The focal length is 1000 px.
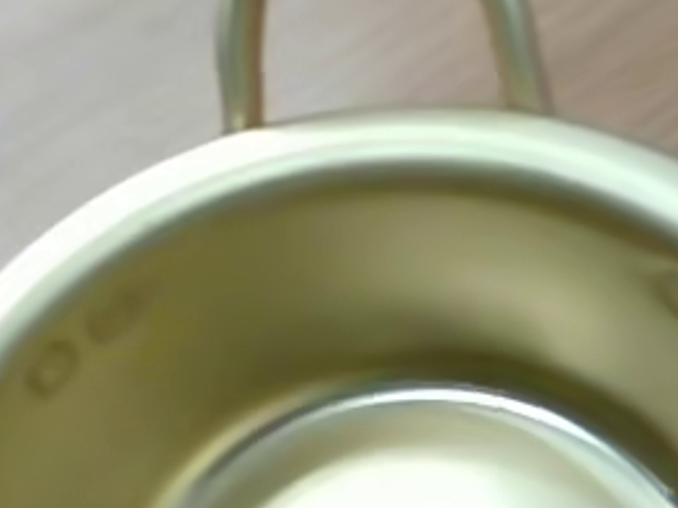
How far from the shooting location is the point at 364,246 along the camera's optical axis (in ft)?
0.574

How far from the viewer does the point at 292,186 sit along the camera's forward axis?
167mm

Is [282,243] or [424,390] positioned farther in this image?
[424,390]

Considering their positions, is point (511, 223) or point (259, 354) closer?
point (511, 223)

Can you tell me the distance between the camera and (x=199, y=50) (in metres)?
0.292

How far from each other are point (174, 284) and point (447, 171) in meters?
0.052

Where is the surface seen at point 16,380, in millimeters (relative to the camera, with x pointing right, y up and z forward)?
(-54, -21, 165)

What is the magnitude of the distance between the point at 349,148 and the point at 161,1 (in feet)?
0.532

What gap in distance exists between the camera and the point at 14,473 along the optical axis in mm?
170

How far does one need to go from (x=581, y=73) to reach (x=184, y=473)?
139mm

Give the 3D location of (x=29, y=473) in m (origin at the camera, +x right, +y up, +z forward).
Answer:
(-0.055, -0.039, 0.173)

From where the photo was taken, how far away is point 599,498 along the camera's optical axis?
18.8cm

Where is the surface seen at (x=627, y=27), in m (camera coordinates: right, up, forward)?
(0.072, 0.056, 0.260)

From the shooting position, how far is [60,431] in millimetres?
176

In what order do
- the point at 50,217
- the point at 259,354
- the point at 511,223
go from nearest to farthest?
the point at 511,223
the point at 259,354
the point at 50,217

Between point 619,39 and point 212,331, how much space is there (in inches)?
5.36

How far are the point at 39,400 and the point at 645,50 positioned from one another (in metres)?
0.170

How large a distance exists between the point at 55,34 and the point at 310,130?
169mm

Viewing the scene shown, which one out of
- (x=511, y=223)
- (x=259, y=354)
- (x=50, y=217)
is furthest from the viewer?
(x=50, y=217)

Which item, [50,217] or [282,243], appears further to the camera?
[50,217]

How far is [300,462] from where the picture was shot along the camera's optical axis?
20.4cm

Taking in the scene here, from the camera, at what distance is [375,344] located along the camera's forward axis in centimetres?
19.4

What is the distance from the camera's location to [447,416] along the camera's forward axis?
0.202 m
